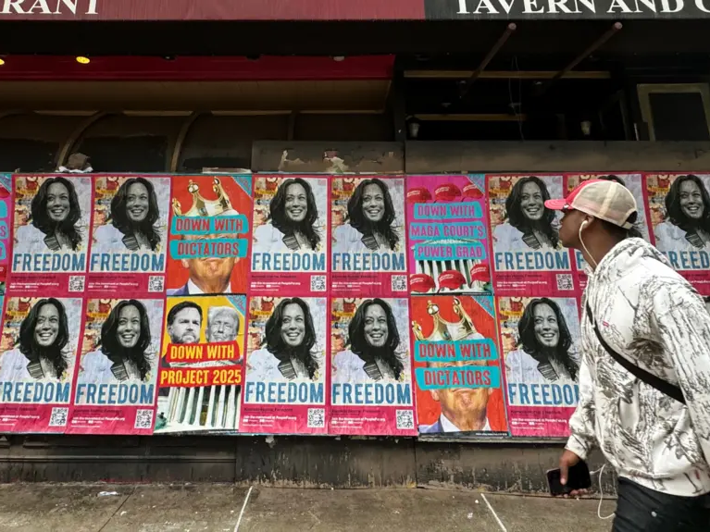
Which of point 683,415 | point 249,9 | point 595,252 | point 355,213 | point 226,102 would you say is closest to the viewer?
point 683,415

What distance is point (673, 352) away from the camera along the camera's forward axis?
4.77 feet

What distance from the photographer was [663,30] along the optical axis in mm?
4645

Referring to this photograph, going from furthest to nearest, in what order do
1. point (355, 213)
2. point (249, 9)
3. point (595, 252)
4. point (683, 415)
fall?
point (355, 213)
point (249, 9)
point (595, 252)
point (683, 415)

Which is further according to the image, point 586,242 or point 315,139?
point 315,139

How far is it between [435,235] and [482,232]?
541mm

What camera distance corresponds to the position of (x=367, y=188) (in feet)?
17.2

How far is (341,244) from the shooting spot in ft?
16.8

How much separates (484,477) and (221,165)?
15.6ft

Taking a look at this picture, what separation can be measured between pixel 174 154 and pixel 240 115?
106 cm

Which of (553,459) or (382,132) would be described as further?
(382,132)

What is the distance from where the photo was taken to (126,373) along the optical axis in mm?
4857

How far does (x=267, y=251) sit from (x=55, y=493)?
3.20 metres

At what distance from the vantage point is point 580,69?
5.84 m

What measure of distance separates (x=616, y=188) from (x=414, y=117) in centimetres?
438

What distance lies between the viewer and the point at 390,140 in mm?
5990

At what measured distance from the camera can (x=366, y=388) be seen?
4.71 meters

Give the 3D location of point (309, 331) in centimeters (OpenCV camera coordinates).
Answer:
(-48, 70, 486)

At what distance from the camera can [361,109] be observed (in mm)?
6219

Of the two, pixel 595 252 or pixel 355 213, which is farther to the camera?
pixel 355 213

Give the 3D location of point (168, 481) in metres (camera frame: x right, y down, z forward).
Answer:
(-1.96, 2.26, 4.80)

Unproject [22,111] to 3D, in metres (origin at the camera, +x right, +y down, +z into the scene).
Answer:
(-4.50, -2.10, 6.26)

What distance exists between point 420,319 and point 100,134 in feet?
15.8
